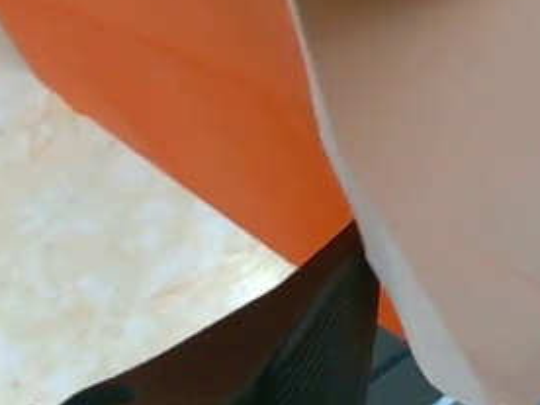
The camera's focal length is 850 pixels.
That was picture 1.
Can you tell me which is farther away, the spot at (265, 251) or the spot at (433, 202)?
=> The spot at (265, 251)
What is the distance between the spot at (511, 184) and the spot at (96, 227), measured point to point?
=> 237 millimetres
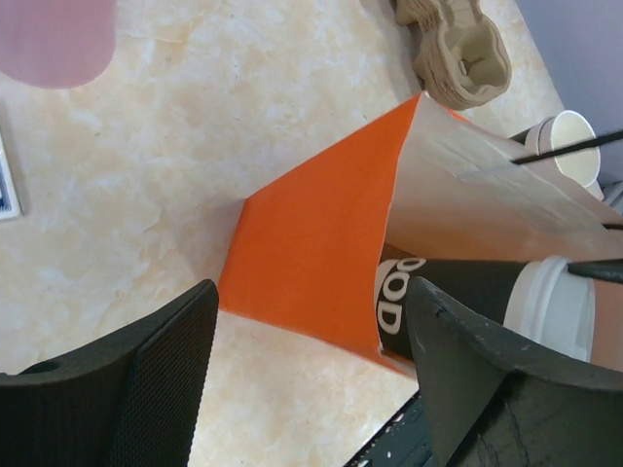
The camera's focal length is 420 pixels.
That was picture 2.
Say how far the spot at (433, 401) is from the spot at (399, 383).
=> 386 millimetres
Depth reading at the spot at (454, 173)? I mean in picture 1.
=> 230 millimetres
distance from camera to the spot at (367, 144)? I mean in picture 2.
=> 211 millimetres
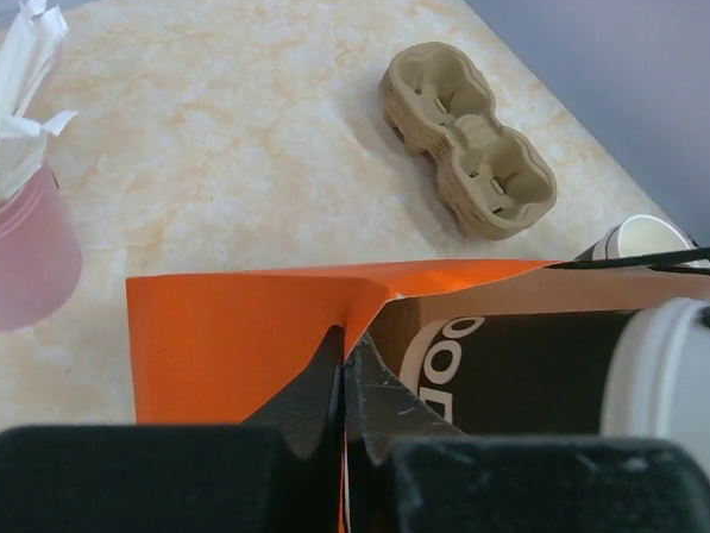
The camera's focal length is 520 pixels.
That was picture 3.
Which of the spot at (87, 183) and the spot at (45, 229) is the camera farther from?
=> The spot at (87, 183)
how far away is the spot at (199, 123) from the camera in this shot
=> 498 millimetres
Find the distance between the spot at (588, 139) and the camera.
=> 678 millimetres
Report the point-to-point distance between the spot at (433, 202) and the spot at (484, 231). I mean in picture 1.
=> 17 millimetres
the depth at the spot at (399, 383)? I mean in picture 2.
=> 475 millimetres
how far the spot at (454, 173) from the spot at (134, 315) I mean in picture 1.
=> 245 millimetres
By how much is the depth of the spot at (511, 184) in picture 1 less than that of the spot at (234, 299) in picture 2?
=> 121 millimetres
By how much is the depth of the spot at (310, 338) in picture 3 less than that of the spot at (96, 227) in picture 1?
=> 259 millimetres
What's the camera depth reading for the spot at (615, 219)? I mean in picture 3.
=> 636 millimetres
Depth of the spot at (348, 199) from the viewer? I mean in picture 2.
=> 210 millimetres
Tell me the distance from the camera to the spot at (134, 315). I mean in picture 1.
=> 440 millimetres
